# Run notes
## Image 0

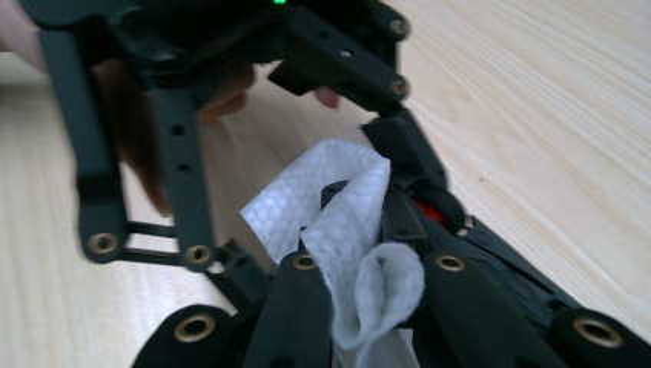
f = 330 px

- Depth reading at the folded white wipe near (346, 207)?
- approx. 3.0 inches
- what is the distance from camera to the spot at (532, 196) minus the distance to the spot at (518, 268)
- approx. 3.0 inches
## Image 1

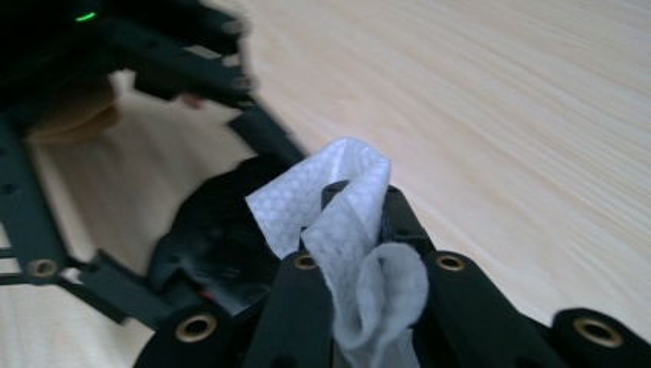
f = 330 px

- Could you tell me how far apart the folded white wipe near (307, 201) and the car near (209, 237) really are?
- approx. 2.1 inches
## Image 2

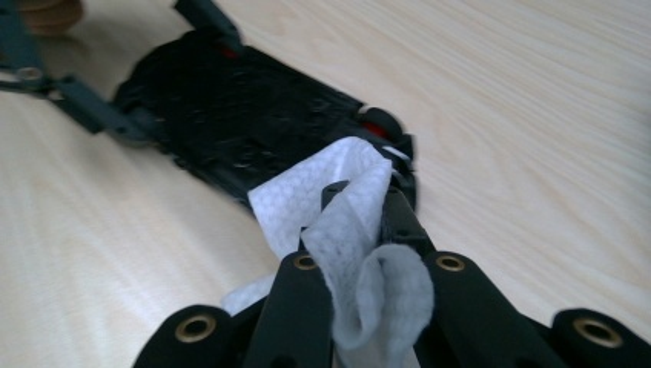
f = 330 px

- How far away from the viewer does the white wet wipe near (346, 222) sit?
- approx. 3.1 inches
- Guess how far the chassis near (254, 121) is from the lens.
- approx. 5.8 inches
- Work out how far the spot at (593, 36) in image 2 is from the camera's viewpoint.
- approx. 9.3 inches
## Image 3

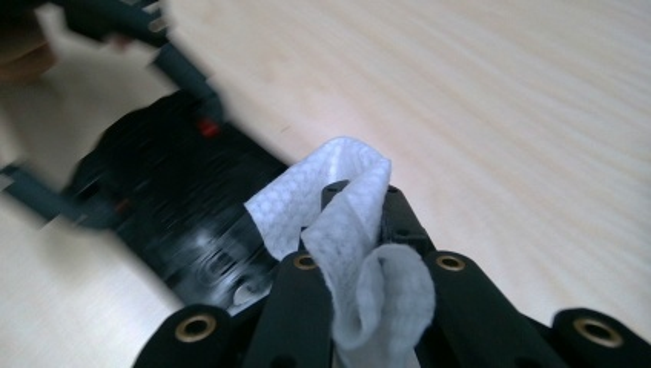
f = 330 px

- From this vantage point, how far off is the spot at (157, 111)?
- approx. 5.8 inches
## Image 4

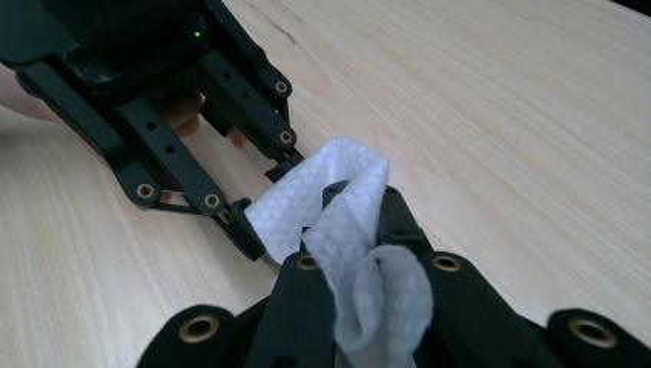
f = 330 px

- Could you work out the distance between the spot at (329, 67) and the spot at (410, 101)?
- approx. 3.0 inches
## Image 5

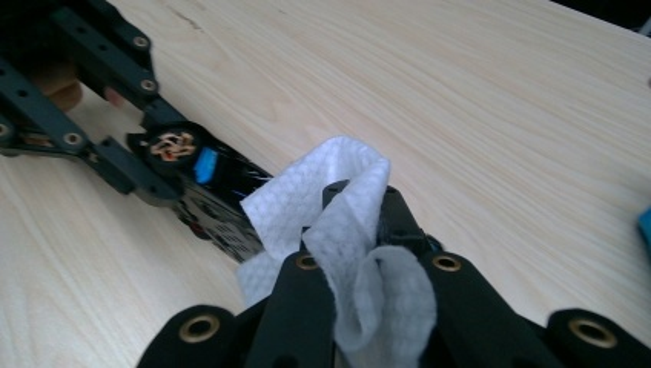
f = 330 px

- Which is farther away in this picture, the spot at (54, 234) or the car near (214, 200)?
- the spot at (54, 234)
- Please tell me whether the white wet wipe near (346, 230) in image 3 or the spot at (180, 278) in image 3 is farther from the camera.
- the spot at (180, 278) in image 3
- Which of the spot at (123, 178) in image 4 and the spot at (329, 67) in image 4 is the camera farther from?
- the spot at (329, 67) in image 4
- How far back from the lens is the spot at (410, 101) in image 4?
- approx. 10.2 inches
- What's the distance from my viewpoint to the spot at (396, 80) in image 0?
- approx. 4.7 inches
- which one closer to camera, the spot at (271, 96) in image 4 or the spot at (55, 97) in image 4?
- the spot at (55, 97) in image 4
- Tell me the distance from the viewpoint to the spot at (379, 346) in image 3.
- approx. 2.4 inches
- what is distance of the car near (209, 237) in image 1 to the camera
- approx. 4.9 inches
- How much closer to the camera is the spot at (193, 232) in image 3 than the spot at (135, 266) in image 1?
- 1.0 inches
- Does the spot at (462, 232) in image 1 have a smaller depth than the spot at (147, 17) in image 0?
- no
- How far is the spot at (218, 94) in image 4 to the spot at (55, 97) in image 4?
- approx. 2.2 inches
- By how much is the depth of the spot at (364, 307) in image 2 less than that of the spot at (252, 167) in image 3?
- 2.5 inches
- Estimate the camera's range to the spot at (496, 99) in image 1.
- approx. 8.4 inches
